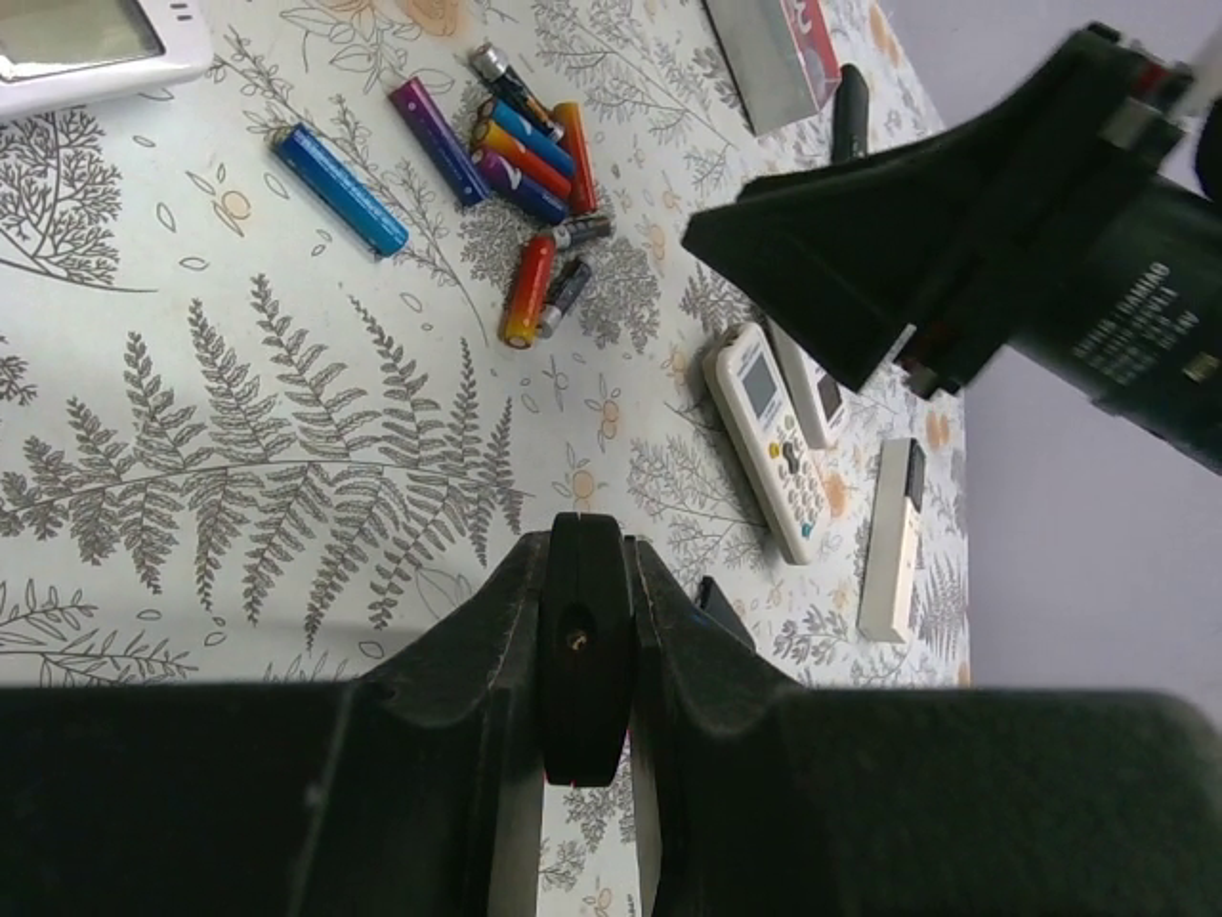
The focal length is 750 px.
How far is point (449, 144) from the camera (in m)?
0.246
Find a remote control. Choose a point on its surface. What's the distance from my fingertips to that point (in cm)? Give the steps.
Where the fingertips would meet: pixel (589, 556), depth ≈ 14.9 cm
Remote control: pixel (888, 541), depth ≈ 52.5 cm
Forward = object depth - fingertip depth = 52.5 - 14.9 = 37.6 cm
Right of the fingertips ≈ 20.7 cm
Down from the fingertips ≈ 3.6 cm
Straight-line distance = √(forward² + right² + down²) = √(37.6² + 20.7² + 3.6²) = 43.1 cm
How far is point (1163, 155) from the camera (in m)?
0.164
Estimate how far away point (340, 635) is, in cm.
21.3
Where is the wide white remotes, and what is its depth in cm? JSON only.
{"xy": [764, 430], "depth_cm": 37.4}
